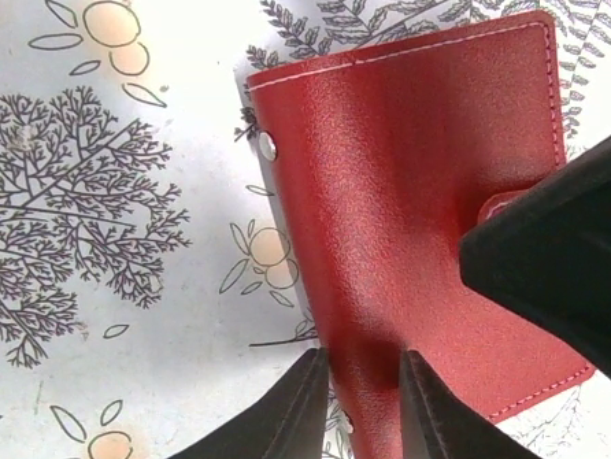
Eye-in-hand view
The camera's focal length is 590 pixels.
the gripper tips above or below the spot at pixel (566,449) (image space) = above
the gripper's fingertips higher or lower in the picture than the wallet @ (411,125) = lower
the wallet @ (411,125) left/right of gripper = right
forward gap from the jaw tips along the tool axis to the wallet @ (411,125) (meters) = 0.036
